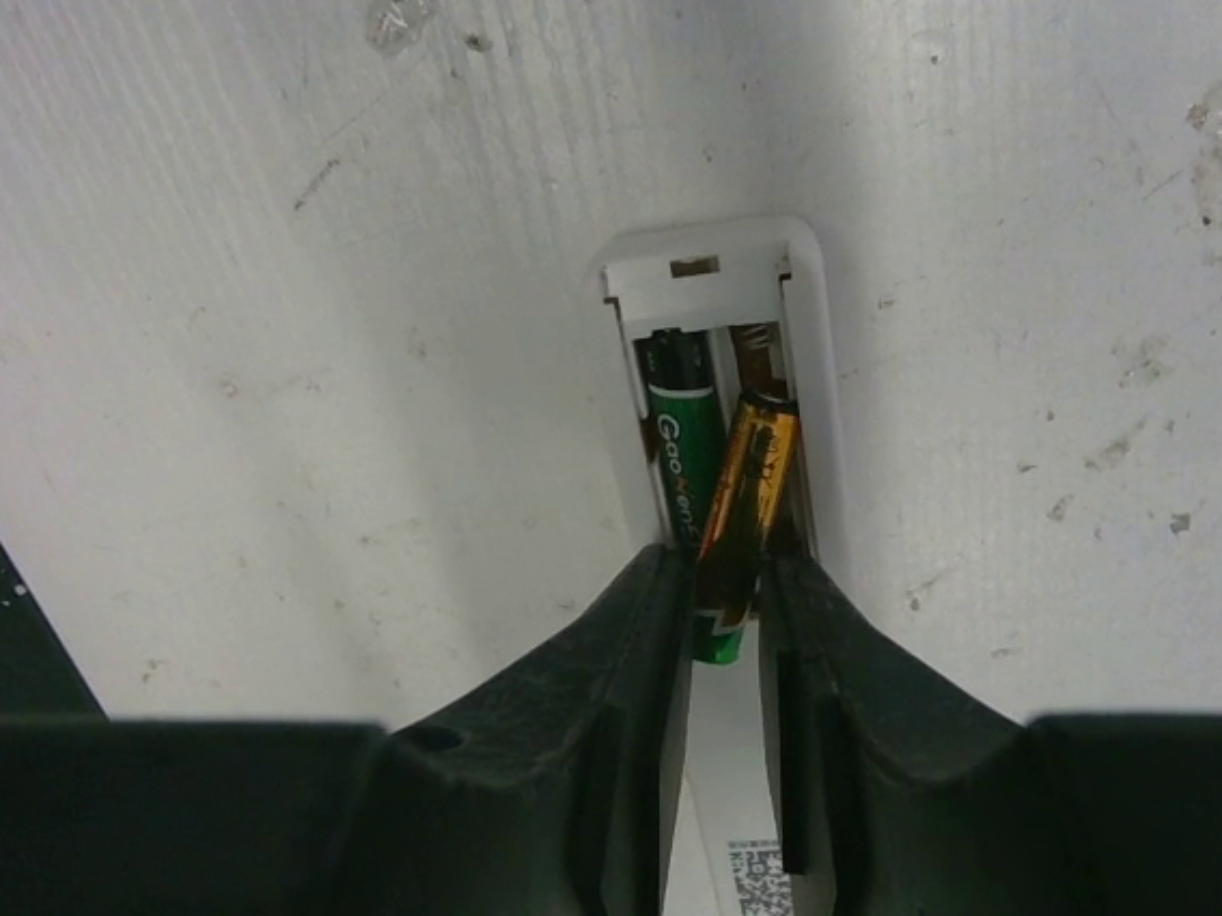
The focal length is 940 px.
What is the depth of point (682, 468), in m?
0.142
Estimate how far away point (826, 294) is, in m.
0.137
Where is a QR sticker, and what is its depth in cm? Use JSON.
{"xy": [757, 876], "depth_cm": 18.4}
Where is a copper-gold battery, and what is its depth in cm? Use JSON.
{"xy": [764, 434], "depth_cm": 13.6}
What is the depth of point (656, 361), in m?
0.136
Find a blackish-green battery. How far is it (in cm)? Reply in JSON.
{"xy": [675, 352], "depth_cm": 13.5}
